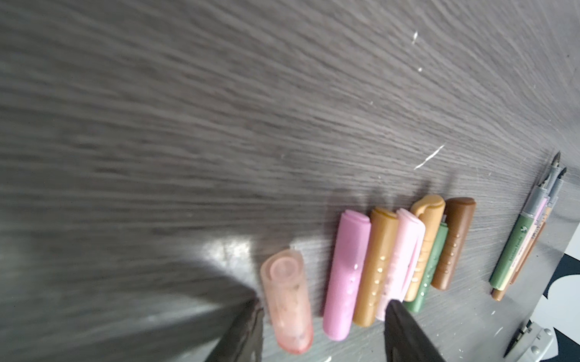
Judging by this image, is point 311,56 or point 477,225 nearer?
point 311,56

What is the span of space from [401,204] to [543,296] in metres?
0.783

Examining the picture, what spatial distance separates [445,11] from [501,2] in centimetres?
4.4

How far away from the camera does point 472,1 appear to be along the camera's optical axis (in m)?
0.098

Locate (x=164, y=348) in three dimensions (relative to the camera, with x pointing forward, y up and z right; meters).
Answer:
(0.089, -0.049, -0.039)

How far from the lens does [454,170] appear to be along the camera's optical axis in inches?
5.52

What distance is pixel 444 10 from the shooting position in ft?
0.304

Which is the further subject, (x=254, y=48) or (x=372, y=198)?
(x=372, y=198)

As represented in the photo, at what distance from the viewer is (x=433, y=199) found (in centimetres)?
12.6

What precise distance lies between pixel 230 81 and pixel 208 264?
52 mm

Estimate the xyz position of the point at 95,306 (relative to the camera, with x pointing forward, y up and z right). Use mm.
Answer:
(74, -30, -49)

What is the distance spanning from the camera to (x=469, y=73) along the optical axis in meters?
0.115

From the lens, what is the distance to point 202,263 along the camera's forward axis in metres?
0.084

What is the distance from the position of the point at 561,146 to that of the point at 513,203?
0.093m

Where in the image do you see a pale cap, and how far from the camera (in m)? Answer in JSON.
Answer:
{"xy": [286, 299], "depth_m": 0.092}

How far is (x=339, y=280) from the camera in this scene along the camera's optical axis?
0.105 m

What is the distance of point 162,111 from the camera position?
2.51 inches

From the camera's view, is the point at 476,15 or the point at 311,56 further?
the point at 476,15
